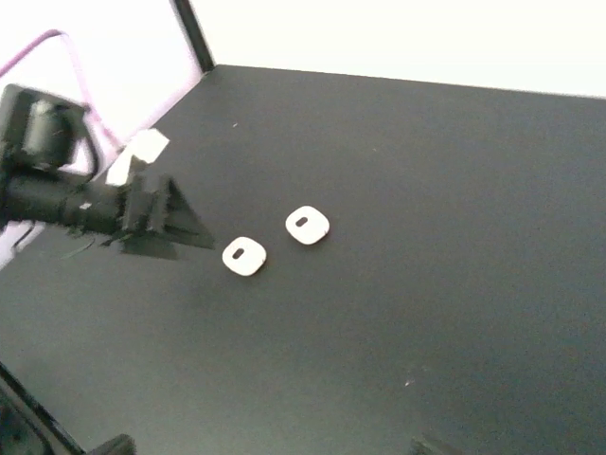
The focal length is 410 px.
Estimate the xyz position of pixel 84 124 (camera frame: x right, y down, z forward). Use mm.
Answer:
(-200, -94, 356)

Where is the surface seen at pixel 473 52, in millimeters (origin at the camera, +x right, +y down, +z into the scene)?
(252, -260, 635)

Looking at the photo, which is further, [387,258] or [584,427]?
[387,258]

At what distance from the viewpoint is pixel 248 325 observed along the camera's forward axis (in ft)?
1.535

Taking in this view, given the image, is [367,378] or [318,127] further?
[318,127]

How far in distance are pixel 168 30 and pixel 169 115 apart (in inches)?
7.26

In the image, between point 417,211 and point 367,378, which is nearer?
point 367,378

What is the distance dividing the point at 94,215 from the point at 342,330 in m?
0.278

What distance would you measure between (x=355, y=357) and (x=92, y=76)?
0.675 m

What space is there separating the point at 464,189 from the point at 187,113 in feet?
1.776

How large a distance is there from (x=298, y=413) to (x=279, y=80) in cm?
62.8

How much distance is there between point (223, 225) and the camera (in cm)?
58.0

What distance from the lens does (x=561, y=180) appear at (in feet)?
1.683

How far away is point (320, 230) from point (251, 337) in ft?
0.508

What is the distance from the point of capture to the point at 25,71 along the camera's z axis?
623mm

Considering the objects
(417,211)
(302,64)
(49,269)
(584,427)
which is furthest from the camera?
(302,64)

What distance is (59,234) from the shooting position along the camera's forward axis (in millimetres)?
647

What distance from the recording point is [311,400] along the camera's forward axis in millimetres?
401

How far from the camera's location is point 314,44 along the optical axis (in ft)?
2.516

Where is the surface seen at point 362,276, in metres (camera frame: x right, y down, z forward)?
(0.067, 0.056, 0.480)

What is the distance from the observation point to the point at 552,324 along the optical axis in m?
0.406

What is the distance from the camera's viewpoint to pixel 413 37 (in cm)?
66.5

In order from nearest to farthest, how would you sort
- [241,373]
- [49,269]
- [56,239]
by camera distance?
1. [241,373]
2. [49,269]
3. [56,239]
